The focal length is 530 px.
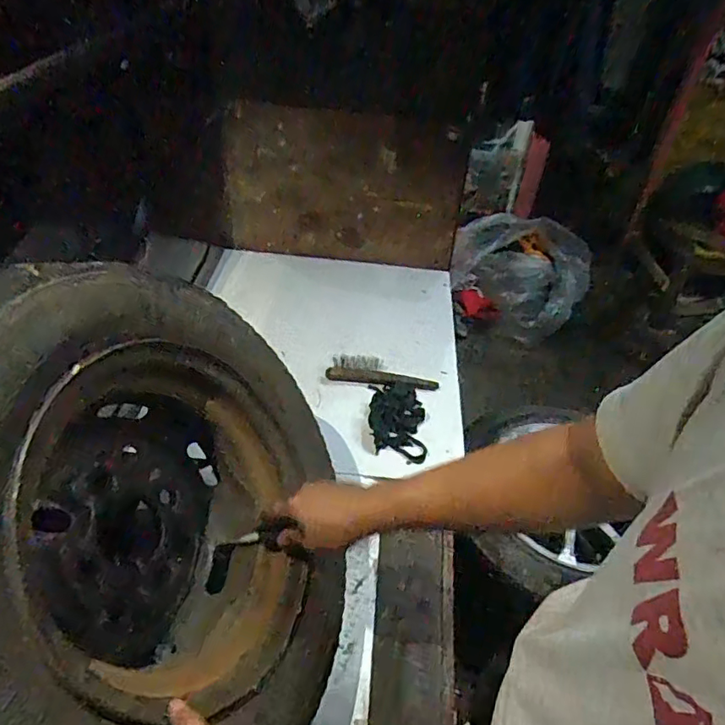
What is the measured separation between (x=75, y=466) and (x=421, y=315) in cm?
78.1

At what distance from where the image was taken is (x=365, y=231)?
1.32 m

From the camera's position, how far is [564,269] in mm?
1929

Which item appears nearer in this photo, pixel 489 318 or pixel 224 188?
pixel 224 188

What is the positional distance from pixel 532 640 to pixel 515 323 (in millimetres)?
1701

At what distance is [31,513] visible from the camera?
1.598 feet

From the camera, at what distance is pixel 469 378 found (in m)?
2.12

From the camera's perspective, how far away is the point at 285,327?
1.05m

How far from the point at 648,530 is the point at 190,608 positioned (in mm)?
452

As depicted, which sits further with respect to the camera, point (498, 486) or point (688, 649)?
point (498, 486)

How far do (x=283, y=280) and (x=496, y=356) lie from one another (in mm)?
1144

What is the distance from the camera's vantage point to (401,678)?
64.4 centimetres

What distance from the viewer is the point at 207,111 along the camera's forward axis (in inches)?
40.53

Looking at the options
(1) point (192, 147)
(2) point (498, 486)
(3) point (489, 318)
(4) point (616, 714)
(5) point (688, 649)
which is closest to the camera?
(5) point (688, 649)

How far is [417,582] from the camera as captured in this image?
713 mm

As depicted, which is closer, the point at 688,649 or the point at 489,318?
the point at 688,649

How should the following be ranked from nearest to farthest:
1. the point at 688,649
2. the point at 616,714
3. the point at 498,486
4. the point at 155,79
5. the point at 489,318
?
1. the point at 688,649
2. the point at 616,714
3. the point at 498,486
4. the point at 155,79
5. the point at 489,318

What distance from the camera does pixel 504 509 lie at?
18.40 inches

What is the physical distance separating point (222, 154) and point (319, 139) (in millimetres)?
208

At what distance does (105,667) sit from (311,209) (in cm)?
101.7

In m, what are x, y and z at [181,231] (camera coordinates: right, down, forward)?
(-0.425, -0.306, 1.252)

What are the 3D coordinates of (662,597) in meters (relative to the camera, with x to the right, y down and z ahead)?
(0.129, 0.101, 0.230)

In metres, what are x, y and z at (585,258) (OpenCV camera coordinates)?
(0.808, -0.377, 1.931)
